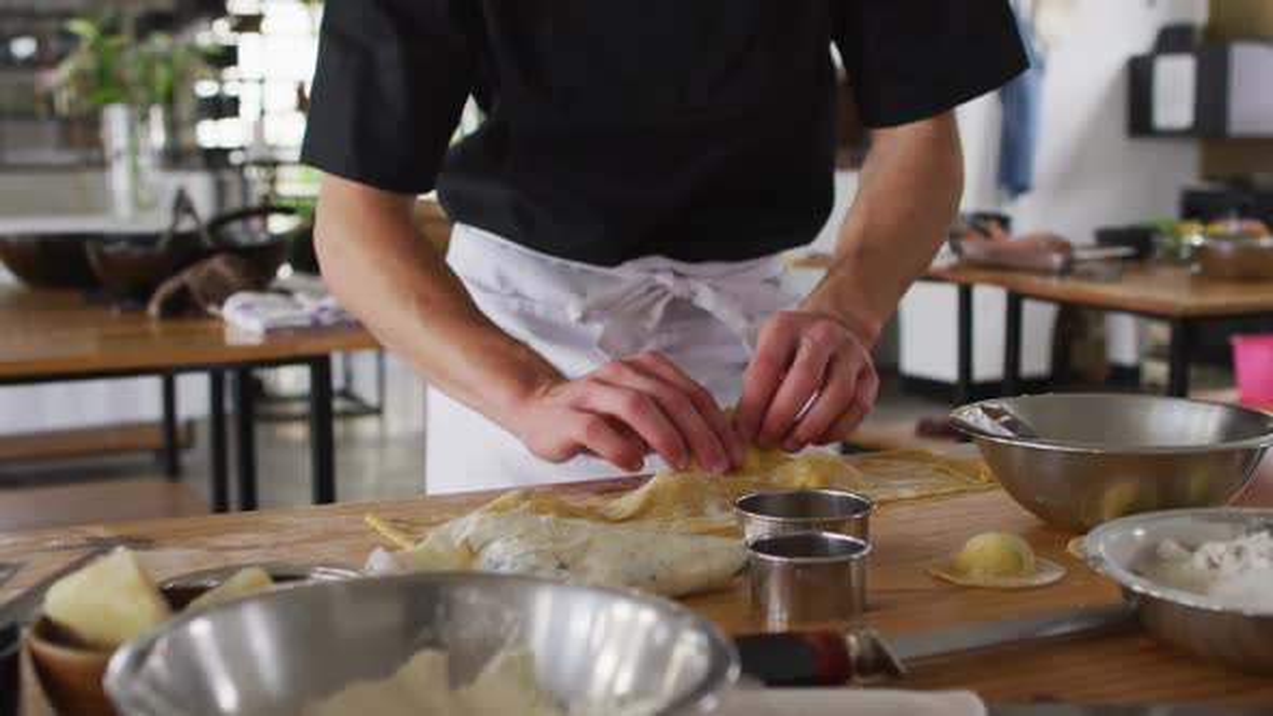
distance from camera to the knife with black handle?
4.6ft

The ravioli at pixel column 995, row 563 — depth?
5.2ft

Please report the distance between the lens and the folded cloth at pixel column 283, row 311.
11.3ft

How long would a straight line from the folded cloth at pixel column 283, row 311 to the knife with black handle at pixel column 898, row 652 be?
7.1ft

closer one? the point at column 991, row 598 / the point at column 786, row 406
The point at column 991, row 598

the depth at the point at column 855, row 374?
6.2ft

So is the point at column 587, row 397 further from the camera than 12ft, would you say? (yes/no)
No

